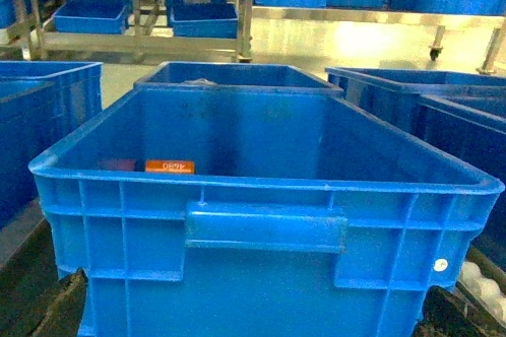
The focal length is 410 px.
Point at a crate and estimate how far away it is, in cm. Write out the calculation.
Location: (317, 216)
Edges: (49, 220), (475, 236)
Apparent size = √((475 - 49)² + (236 - 220)²) = 426 px
Actual size ≈ 29.0 cm
Depth = focal length × actual size / apparent size = 410 × 29.0 / 426 = 27.9 cm
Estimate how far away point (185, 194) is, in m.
0.262
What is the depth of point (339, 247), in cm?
25.8
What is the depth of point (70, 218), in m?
0.276
